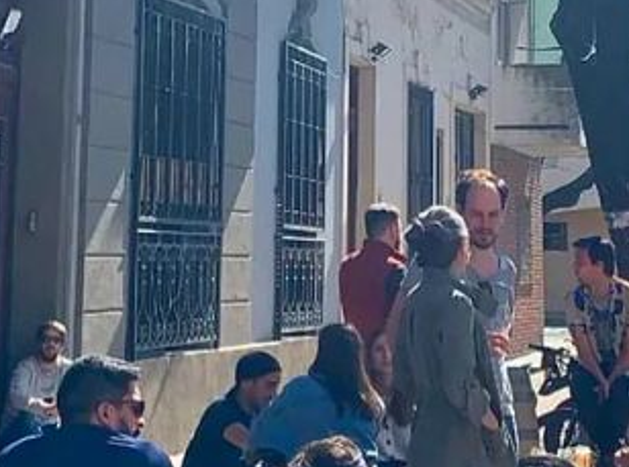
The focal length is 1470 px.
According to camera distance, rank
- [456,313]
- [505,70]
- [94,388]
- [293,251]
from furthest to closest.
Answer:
[505,70]
[293,251]
[456,313]
[94,388]

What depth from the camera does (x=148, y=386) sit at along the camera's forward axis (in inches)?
436

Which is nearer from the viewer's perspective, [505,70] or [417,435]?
[417,435]

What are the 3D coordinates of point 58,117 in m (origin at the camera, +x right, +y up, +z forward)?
(-1.77, 0.80, 10.23)

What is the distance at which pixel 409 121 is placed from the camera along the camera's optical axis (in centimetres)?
1823

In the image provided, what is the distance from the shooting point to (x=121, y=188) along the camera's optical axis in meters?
10.8

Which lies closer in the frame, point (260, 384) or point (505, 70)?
point (260, 384)

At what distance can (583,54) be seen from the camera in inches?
386

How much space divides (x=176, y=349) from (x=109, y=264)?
1.30m

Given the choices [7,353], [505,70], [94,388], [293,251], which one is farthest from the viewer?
[505,70]

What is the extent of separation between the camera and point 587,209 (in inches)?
1635

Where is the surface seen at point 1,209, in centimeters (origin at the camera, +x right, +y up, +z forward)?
(-218, 17, 1025)

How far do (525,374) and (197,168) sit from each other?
446 centimetres

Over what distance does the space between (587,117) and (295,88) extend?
4891mm

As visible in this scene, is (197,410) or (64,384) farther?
(197,410)

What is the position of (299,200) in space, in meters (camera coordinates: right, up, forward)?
(-0.15, 0.32, 14.54)

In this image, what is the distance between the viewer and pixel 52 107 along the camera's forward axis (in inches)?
403

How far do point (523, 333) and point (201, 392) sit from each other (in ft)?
39.6

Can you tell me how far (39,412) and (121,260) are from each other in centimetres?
236

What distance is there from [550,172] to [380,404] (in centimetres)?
3557

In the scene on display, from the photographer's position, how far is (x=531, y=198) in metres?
25.2

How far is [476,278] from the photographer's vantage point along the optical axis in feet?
22.1

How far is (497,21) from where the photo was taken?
2268 centimetres
